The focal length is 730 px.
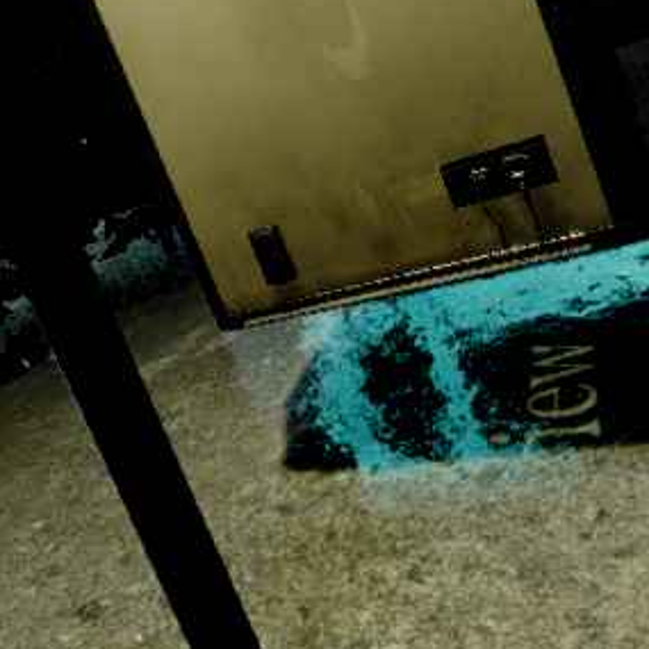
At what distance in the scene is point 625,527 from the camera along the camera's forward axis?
359cm

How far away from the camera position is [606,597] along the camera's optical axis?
329cm

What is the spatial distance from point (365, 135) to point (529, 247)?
36.6 inches

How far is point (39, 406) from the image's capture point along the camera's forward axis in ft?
25.9

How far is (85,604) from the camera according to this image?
4.37 meters

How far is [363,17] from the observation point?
3.31 metres

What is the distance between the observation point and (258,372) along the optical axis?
6606 mm

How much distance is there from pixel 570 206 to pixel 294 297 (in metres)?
1.48

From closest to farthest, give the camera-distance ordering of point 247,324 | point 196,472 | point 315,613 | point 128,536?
1. point 315,613
2. point 247,324
3. point 128,536
4. point 196,472

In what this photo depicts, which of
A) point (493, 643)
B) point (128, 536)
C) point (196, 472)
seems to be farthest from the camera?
point (196, 472)

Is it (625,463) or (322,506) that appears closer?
(625,463)

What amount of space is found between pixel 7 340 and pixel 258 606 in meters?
9.22

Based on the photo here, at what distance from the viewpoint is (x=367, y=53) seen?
3384 millimetres

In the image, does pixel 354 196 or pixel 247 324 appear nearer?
pixel 354 196

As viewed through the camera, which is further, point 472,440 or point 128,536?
point 128,536

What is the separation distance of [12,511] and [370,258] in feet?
12.3

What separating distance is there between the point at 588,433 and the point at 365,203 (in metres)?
1.71

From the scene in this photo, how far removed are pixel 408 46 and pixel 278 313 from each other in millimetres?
1638

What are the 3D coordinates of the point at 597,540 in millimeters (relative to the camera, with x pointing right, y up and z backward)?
(1124, -868, -3568)

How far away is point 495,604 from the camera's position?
11.3 feet

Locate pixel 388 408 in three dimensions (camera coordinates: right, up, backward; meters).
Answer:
(0.39, -0.51, -5.23)

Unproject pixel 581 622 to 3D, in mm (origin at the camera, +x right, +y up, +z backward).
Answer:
(935, -1079, -3221)

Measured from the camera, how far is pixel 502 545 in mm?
3728
